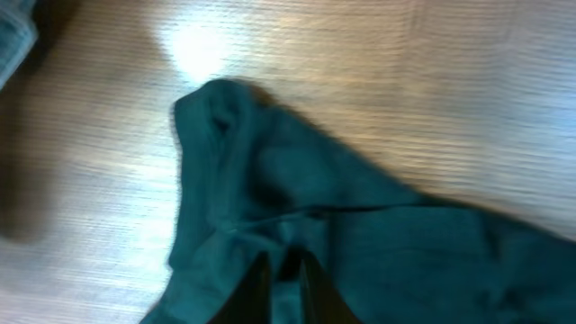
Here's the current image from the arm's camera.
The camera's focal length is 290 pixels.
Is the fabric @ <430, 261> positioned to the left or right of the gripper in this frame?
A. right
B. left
A.
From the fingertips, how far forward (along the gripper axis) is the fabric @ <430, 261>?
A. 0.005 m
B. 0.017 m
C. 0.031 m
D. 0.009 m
C.
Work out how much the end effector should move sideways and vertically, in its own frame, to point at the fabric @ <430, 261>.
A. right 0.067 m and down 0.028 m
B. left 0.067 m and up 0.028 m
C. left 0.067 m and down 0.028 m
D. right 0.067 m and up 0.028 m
A.
